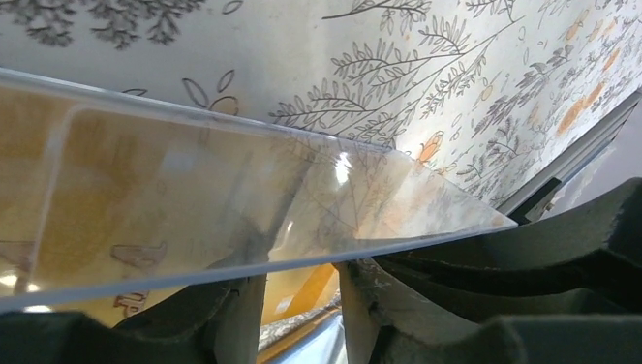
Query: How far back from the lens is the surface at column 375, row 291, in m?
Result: It's 0.093 metres away.
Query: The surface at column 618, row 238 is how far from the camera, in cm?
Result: I'd estimate 8.1 centimetres.
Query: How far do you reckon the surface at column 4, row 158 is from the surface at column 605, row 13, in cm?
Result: It comes to 35.5 centimetres.
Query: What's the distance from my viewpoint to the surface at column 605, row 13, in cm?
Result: The depth is 29.5 centimetres.
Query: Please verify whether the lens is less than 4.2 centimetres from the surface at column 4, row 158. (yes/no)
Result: No
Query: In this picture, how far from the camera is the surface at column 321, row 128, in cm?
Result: Approximately 15.3 centimetres.
